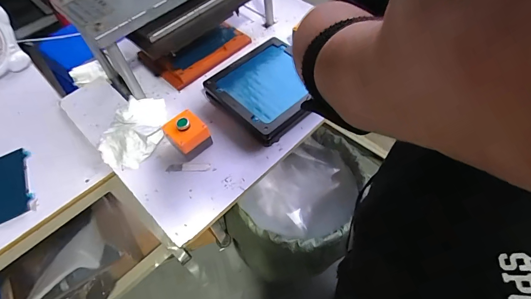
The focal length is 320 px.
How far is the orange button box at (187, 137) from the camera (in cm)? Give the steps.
Endpoints: (175, 116), (201, 152)
True size ≈ 9.8 cm
Size in the image = √((201 − 175)² + (152 − 116)²) = 44 px
Depth = focal length × true size ÷ size in the image = 320 × 9.8 ÷ 44 = 71.3 cm
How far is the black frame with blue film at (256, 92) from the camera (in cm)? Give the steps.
Endpoints: (209, 98), (289, 46)
True size ≈ 22.6 cm
Size in the image = √((289 − 209)² + (98 − 46)²) = 95 px
Depth = focal length × true size ÷ size in the image = 320 × 22.6 ÷ 95 = 76.1 cm
